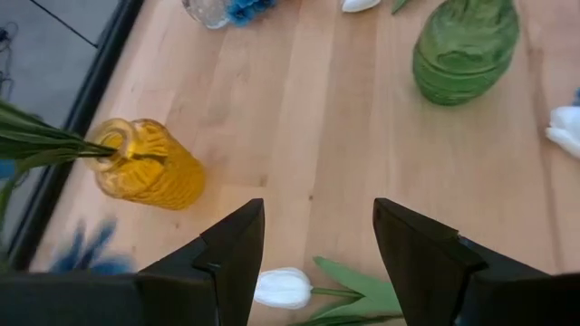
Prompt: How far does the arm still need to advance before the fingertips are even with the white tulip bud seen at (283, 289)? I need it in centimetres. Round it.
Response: 8 cm

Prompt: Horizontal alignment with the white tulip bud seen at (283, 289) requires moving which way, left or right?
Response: left

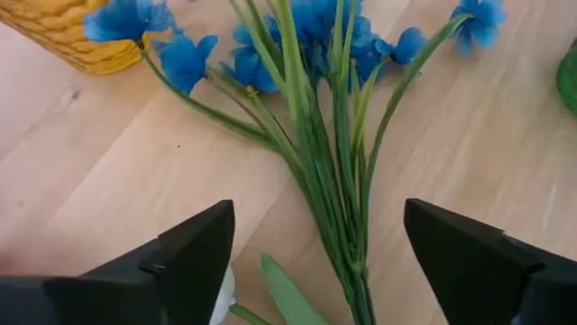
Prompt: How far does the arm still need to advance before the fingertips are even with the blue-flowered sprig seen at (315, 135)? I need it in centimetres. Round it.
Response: 3 cm

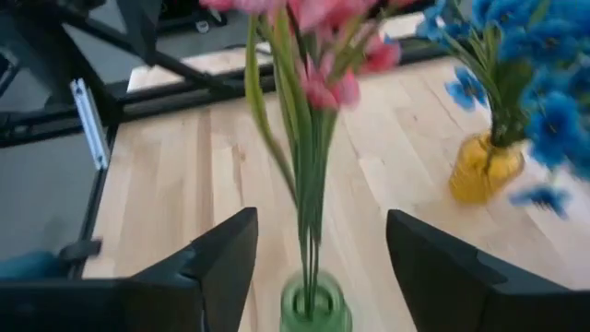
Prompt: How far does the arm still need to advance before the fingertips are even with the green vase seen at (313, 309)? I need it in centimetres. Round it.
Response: 8 cm

